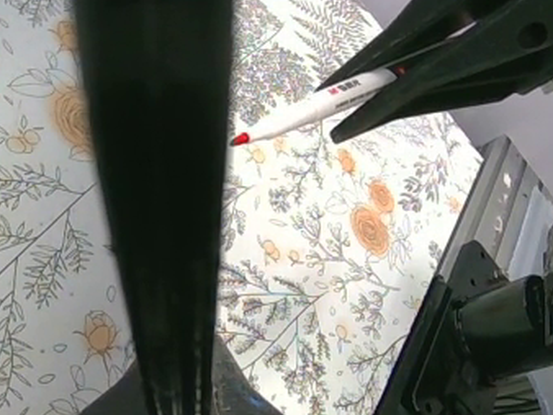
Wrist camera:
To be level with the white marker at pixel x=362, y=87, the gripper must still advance 121 mm.
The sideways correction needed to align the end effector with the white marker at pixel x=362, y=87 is 62 mm right.
